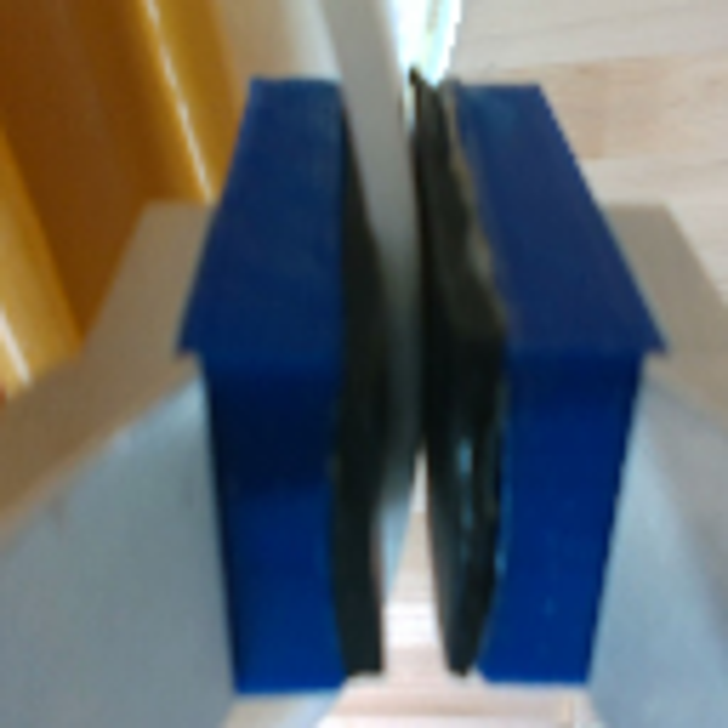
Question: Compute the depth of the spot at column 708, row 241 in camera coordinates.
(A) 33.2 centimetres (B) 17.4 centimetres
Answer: (A)

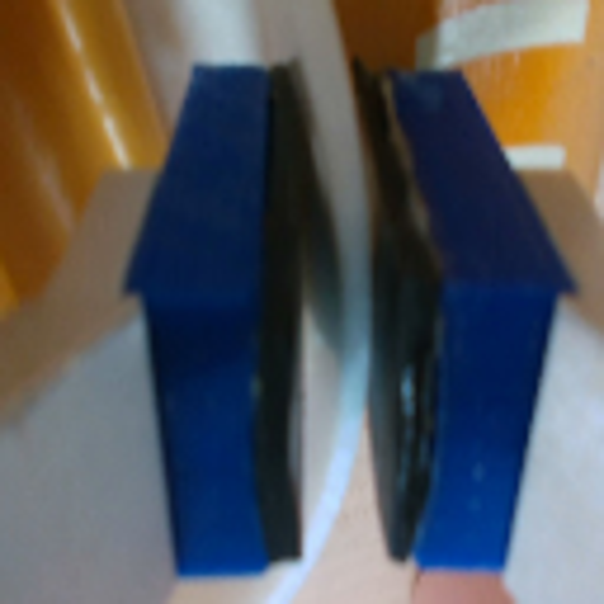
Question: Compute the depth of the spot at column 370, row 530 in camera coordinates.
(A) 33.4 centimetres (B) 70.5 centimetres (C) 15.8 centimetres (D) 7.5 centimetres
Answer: (C)

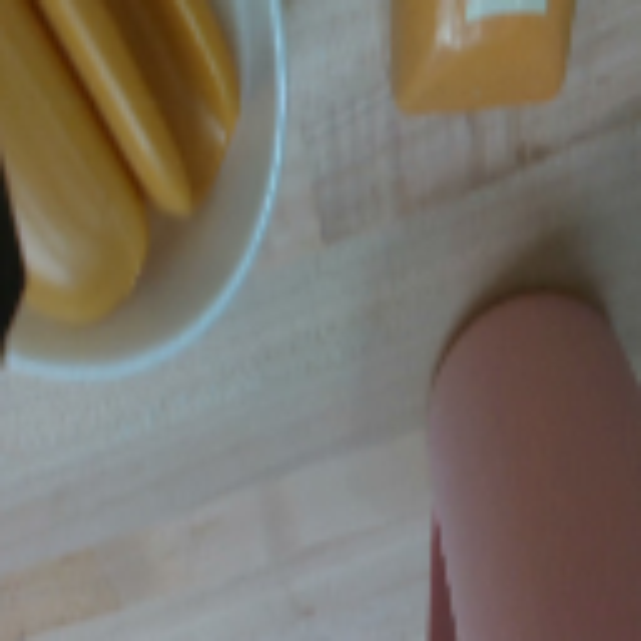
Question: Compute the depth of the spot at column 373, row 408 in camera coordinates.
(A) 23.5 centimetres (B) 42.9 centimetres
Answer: (A)

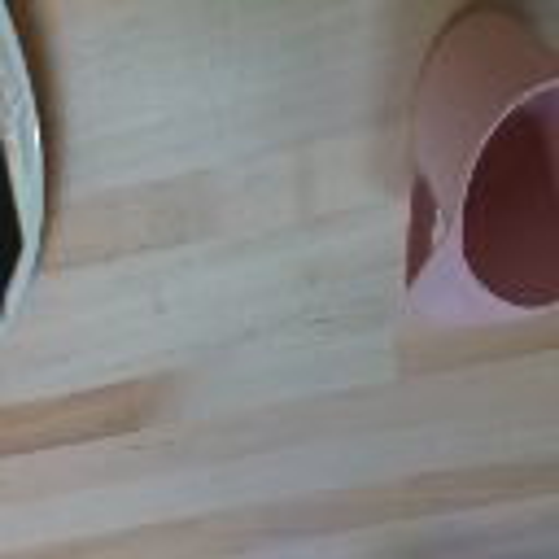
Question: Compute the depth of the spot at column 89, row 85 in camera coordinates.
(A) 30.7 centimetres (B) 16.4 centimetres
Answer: (A)

